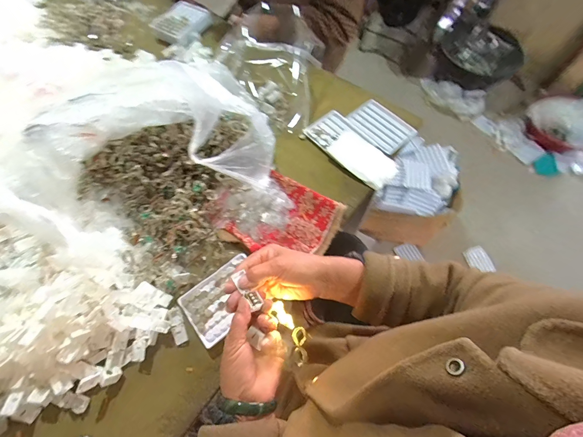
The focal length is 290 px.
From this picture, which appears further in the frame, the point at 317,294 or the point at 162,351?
the point at 162,351

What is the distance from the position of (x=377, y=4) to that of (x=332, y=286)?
172.5cm

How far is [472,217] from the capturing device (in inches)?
48.52

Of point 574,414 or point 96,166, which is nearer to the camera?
point 574,414

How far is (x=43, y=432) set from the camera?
397 mm

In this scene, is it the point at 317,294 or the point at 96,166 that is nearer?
the point at 317,294

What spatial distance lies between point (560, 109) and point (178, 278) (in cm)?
164.0

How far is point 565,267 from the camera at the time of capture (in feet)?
4.197

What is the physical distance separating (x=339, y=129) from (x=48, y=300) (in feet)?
1.901

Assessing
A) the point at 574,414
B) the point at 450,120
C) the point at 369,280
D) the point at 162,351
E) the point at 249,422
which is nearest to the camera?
the point at 574,414

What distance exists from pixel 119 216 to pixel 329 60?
2.478 ft

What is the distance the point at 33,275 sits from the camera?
0.436 meters

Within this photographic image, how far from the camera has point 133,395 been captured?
41.7cm

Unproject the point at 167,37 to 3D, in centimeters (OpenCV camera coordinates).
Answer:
(-31.9, -46.5, 74.4)

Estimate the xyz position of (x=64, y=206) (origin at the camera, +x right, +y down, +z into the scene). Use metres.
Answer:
(-0.354, -0.018, 0.451)

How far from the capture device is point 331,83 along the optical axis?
682 millimetres

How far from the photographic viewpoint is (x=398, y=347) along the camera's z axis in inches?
11.53

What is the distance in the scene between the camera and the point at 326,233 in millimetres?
510

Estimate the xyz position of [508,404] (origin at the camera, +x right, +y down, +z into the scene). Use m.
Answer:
(0.118, 0.101, 0.157)

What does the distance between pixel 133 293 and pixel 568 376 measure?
482 millimetres

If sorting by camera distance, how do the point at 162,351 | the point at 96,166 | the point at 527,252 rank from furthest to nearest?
the point at 527,252
the point at 96,166
the point at 162,351

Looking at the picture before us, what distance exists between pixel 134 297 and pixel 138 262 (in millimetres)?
55

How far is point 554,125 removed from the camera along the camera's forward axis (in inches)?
50.64
